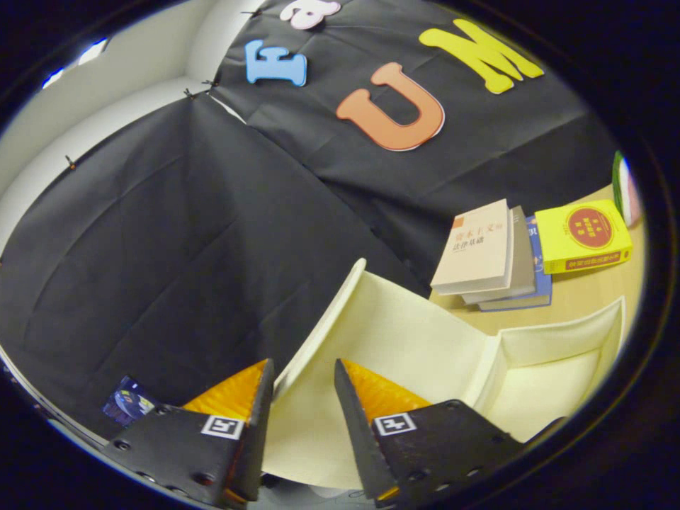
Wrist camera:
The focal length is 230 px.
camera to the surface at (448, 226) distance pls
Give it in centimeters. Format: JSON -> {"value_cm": 77.4}
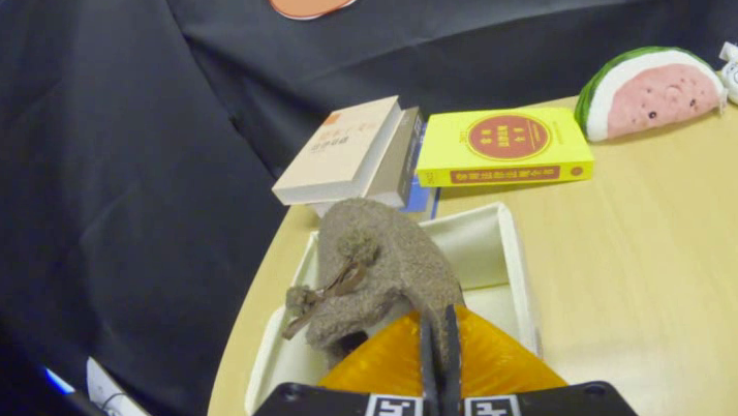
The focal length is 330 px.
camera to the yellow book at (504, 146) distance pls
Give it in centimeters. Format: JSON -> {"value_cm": 46.4}
